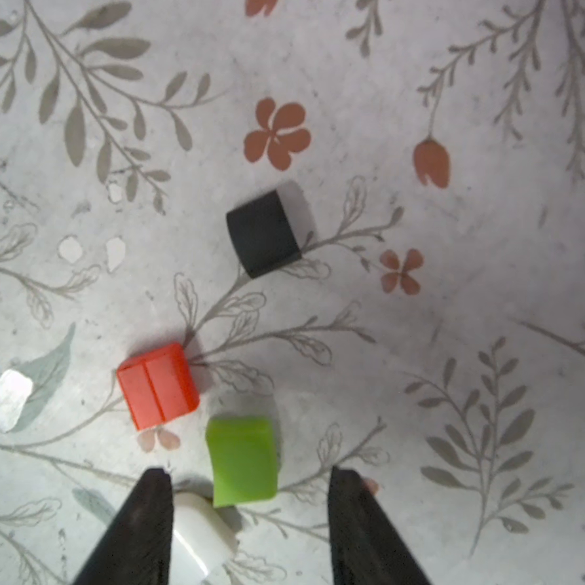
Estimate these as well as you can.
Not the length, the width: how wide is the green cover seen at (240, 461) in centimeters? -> 1.7
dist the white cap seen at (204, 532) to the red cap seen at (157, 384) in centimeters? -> 4.0
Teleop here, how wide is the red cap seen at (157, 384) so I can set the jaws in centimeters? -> 1.8
